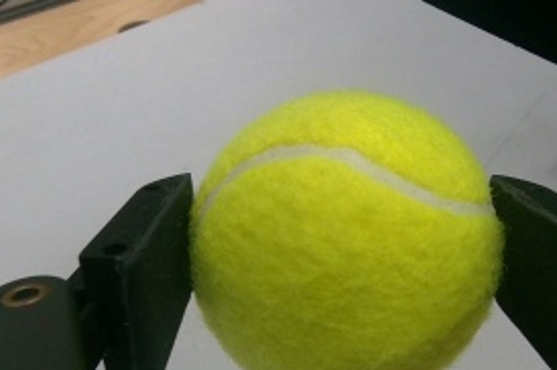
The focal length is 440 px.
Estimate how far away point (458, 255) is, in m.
0.084
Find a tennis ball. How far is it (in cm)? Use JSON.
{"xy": [348, 228], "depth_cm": 7.8}
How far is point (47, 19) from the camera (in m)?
0.402
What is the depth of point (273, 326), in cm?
8.6
